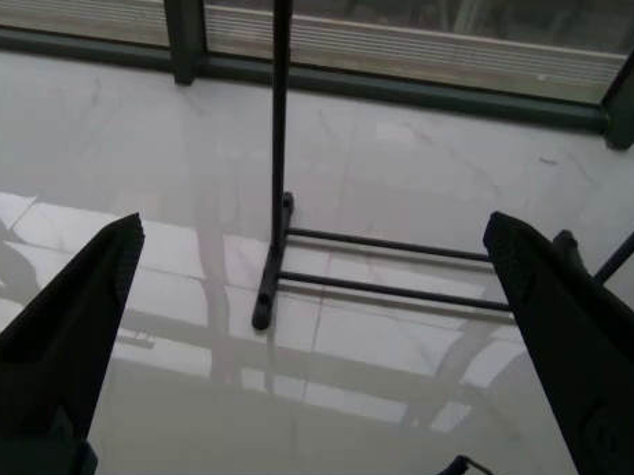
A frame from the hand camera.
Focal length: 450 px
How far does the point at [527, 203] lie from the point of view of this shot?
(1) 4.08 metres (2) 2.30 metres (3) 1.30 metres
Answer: 3
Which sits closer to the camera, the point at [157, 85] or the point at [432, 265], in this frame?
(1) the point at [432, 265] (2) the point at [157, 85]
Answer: 1
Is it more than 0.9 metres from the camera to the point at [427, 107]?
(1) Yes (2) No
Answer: 1
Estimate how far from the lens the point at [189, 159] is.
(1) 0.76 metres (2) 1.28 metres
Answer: 2
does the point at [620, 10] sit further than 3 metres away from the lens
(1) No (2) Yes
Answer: 1
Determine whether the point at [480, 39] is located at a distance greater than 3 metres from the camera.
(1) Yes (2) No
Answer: 2
